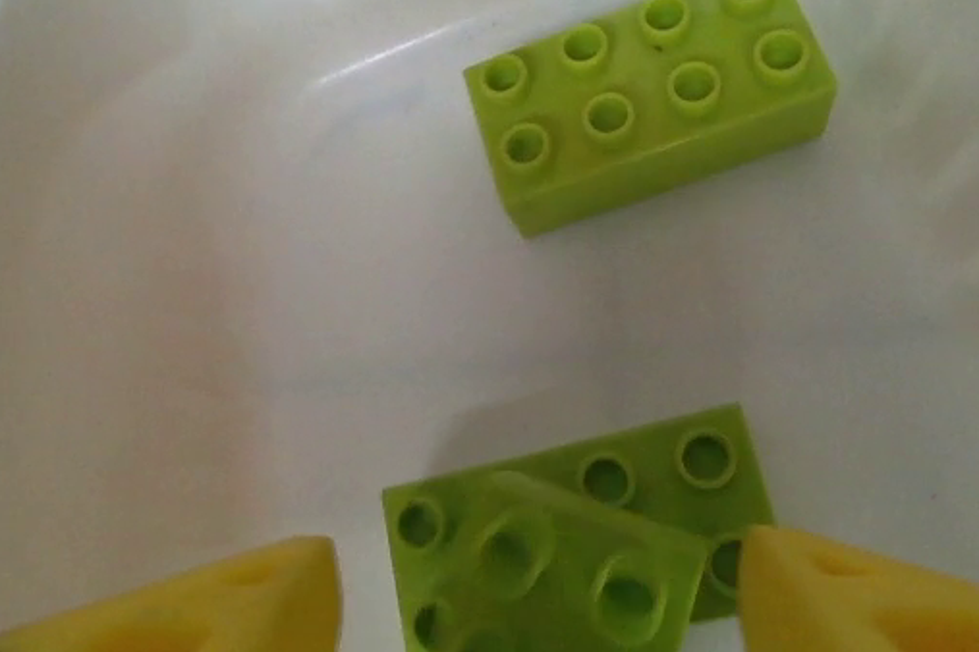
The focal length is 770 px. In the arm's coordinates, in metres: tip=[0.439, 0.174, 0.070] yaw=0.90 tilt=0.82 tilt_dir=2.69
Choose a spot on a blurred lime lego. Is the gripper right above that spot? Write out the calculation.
Blurred lime lego: pixel (549, 643)
Spot straight below the gripper: (563, 571)
Error right in the picture ≈ -0.003 m
Error up in the picture ≈ -0.010 m
Picture right, in the arm's axes = (cos(yaw), sin(yaw)) = (cos(0.90), sin(0.90)) = (0.622, 0.783)
Picture up, in the arm's axes = (-sin(yaw), cos(yaw)) = (-0.783, 0.622)
Move = error right × picture right + error up × picture up = -0.003 × (0.622, 0.783) + (-0.010) × (-0.783, 0.622) = (0.006, -0.009) m
New position = tip + move = (0.439, 0.174) + (0.006, -0.009) = (0.445, 0.165) m
Length of the move = √(0.006² + (-0.009)²) = 0.011 m
Lined up (within 0.02 m)? 0.011 < 0.02, so yes
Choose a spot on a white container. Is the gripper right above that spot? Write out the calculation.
White container: pixel (136, 267)
Spot straight below the gripper: (563, 571)
Error right in the picture ≈ -0.082 m
Error up in the picture ≈ 0.055 m
Picture right, in the arm's axes = (cos(yaw), sin(yaw)) = (cos(0.90), sin(0.90)) = (0.622, 0.783)
Picture up, in the arm's axes = (-sin(yaw), cos(yaw)) = (-0.783, 0.622)
Move = error right × picture right + error up × picture up = -0.082 × (0.622, 0.783) + 0.055 × (-0.783, 0.622) = (-0.094, -0.030) m
New position = tip + move = (0.439, 0.174) + (-0.094, -0.030) = (0.345, 0.144) m
Length of the move = √((-0.094)² + (-0.030)²) = 0.099 m
Lined up (within 0.02 m)? 0.099 ≥ 0.02, so no
